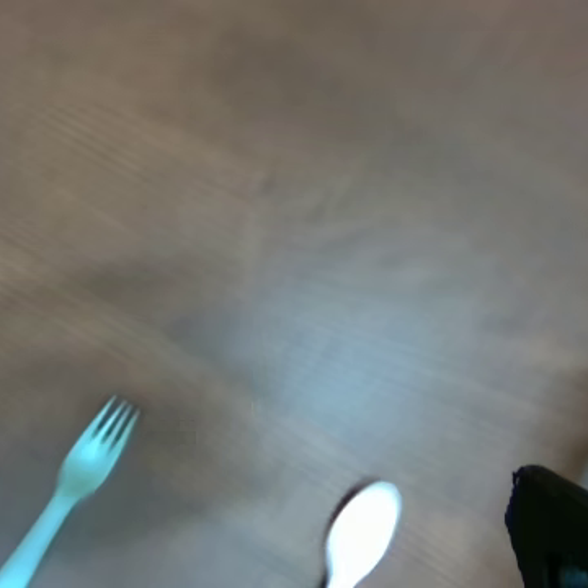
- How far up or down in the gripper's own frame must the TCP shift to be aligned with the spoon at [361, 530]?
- You'd move 18.5 cm down.
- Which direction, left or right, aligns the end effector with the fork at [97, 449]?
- Looks like left.
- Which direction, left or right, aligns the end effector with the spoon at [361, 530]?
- Looks like right.
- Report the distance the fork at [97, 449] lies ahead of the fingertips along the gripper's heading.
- It's 15.9 cm.
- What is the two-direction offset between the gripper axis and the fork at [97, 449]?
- Move 8.7 cm left and 13.7 cm down.
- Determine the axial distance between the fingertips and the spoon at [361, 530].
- 14.5 cm or so.
